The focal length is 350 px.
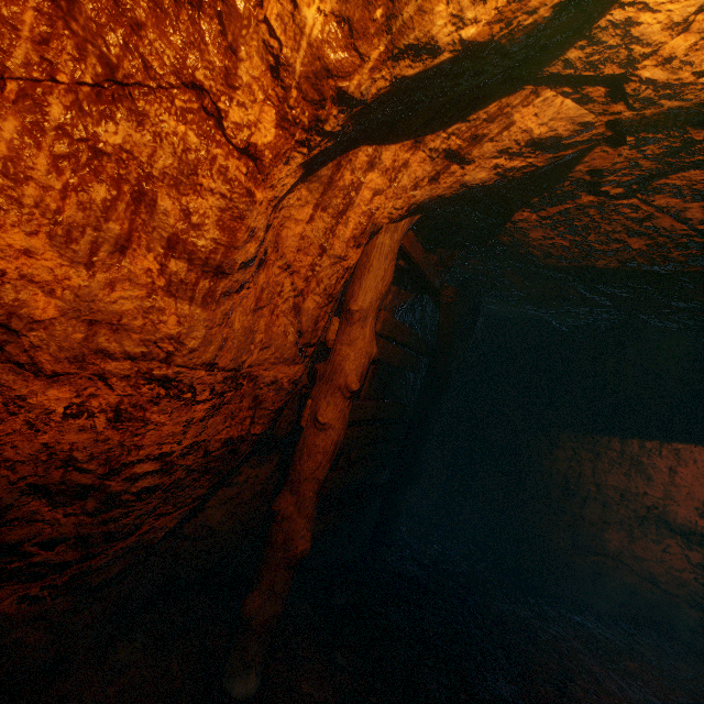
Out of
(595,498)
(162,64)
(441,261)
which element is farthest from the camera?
(595,498)

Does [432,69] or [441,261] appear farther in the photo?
[441,261]

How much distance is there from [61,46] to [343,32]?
1.12m

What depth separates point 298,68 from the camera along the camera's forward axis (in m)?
1.61

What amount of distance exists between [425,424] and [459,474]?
214cm

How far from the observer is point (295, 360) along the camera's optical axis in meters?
2.89

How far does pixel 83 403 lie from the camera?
1904mm

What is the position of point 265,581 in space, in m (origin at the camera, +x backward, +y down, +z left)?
(-2.81, 1.83, 0.69)

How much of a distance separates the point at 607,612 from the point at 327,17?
839cm

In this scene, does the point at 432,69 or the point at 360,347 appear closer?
the point at 432,69

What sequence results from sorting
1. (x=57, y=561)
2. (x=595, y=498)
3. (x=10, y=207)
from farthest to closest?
(x=595, y=498) > (x=57, y=561) > (x=10, y=207)

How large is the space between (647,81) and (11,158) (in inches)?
111

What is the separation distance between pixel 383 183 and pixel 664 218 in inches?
84.7

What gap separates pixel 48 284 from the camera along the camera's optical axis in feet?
5.35

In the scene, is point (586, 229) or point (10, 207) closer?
point (10, 207)

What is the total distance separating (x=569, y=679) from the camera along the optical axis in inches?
155

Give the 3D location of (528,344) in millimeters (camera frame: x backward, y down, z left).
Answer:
(-6918, -141, -3470)

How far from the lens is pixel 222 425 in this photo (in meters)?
2.71

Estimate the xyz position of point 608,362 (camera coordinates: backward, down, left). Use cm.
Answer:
(-574, 17, -419)

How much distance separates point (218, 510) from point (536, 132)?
4.05 meters

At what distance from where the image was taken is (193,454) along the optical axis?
2.57 meters

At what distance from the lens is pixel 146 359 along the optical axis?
6.60 ft

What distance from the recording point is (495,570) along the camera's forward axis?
19.6ft
